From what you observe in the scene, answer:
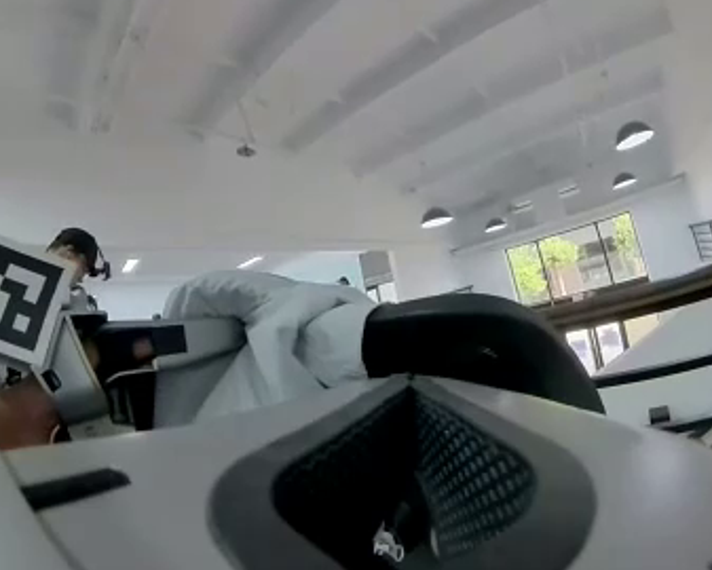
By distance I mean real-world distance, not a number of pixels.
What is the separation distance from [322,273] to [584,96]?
6824 mm

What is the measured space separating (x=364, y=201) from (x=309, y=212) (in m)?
1.344

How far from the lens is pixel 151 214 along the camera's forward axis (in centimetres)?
424.5

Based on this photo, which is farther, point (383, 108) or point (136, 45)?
point (383, 108)

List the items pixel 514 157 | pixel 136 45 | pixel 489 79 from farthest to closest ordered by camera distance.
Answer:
1. pixel 514 157
2. pixel 489 79
3. pixel 136 45

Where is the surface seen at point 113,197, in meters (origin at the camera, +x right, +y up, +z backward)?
(-3.361, 1.058, -3.824)

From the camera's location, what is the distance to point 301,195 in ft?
18.498

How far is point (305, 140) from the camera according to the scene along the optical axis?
4.749 metres

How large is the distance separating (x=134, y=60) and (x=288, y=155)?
9.957ft

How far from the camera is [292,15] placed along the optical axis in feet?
7.793

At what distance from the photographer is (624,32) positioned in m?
2.503

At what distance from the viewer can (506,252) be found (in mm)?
8188

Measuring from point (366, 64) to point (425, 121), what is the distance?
5.596 feet

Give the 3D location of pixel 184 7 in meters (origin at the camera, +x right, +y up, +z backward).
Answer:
(-1.650, 2.366, -2.082)

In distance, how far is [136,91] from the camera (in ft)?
9.824

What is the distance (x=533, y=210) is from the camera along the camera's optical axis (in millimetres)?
6961

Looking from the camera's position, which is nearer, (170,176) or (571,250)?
(170,176)

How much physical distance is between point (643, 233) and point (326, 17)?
7.976 metres

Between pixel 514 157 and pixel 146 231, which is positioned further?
pixel 514 157

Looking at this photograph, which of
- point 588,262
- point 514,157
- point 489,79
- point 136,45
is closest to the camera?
point 136,45

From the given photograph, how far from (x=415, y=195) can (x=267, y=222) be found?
362.1 cm

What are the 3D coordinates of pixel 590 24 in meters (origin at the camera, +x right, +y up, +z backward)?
(2.865, 3.195, -2.476)

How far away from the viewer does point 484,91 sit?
12.953 ft
